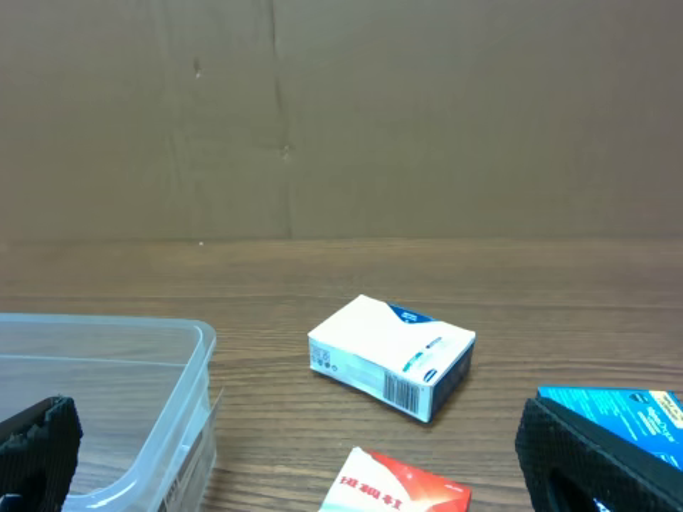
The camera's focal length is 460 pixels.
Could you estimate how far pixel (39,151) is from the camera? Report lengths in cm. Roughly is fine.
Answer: 60 cm.
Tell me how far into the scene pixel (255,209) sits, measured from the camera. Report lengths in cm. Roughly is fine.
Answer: 63 cm.
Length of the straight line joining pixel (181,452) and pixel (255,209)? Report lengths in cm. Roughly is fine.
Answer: 44 cm.
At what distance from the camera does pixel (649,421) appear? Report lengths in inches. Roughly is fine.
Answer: 12 in.
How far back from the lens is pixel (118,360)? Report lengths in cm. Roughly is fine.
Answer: 30 cm.
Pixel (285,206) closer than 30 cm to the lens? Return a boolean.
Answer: False
